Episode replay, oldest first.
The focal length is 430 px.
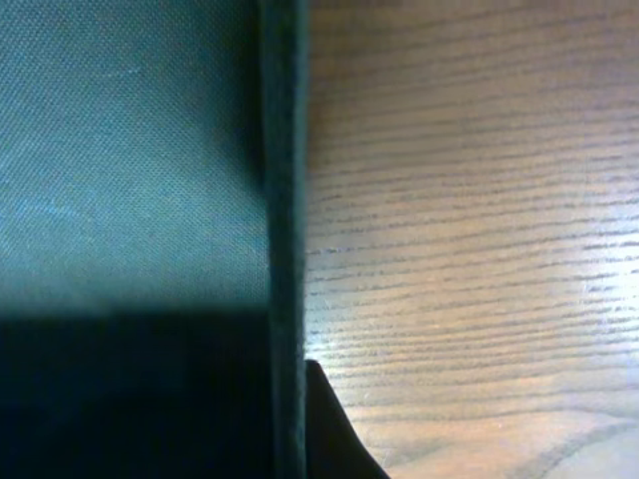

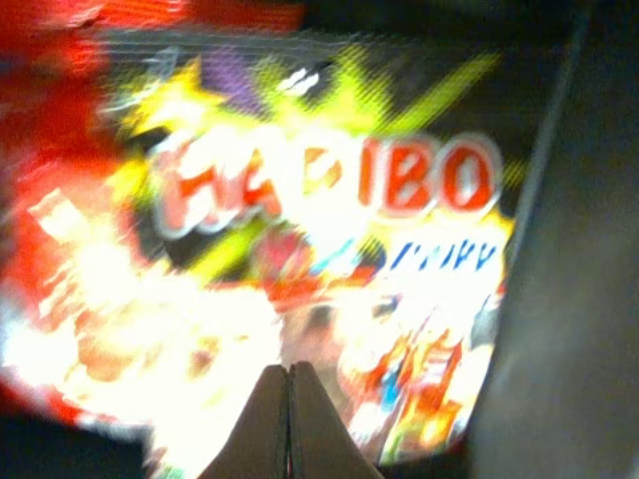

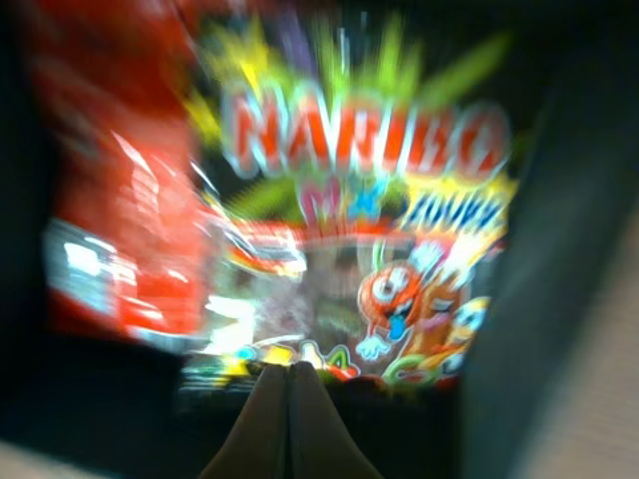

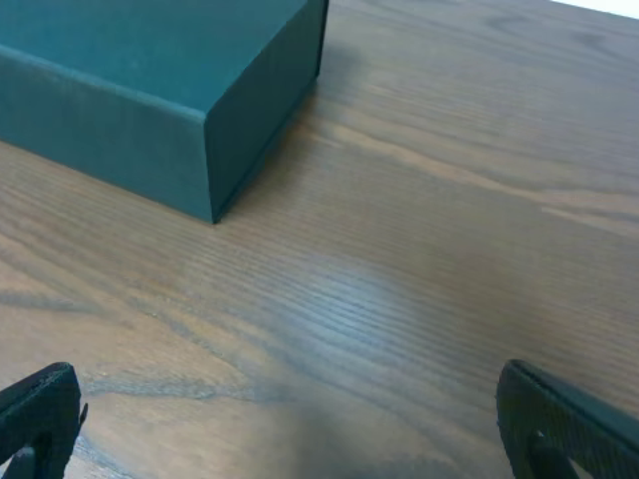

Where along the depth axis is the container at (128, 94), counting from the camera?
20.2 centimetres
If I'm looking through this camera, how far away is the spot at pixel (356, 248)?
26.2 centimetres
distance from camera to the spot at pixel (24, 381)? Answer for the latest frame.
7.7 centimetres
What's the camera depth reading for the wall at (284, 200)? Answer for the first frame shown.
12.2 centimetres
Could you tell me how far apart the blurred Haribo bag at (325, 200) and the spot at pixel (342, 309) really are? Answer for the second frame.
3.4 centimetres
